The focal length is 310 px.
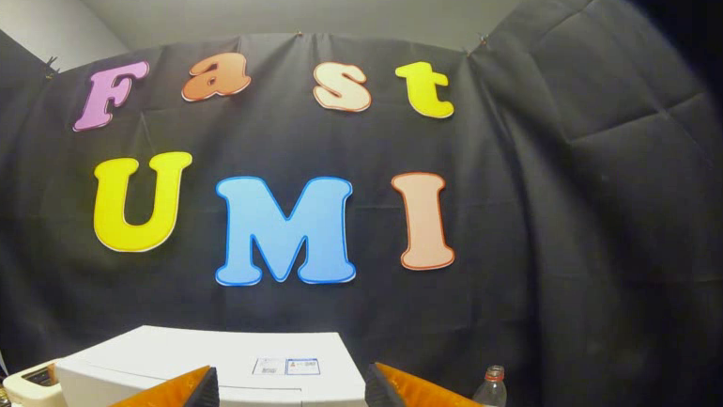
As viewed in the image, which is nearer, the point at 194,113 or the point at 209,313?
the point at 209,313

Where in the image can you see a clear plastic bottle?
(491, 387)

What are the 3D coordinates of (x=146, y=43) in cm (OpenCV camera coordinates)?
(-139.0, -142.0, 151.2)

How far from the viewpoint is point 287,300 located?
2.233 ft

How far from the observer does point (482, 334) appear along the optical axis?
702mm

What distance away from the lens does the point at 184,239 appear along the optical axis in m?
0.671

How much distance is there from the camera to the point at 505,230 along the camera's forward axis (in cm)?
77.4

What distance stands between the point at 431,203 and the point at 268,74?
66.4 centimetres

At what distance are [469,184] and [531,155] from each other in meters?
0.219

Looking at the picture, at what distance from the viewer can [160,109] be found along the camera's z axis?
0.778 m

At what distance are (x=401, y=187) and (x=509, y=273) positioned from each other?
1.275 feet

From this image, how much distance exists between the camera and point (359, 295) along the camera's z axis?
70.9cm

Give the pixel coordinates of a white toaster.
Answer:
[31,389]

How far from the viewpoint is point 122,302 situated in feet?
1.892

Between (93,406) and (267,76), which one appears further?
(267,76)

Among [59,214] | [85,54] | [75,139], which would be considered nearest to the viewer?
[59,214]

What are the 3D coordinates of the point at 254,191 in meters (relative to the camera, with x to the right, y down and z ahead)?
(-0.264, -0.040, 0.741)

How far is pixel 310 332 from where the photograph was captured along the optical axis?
661mm

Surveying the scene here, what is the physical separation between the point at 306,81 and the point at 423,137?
40.3cm
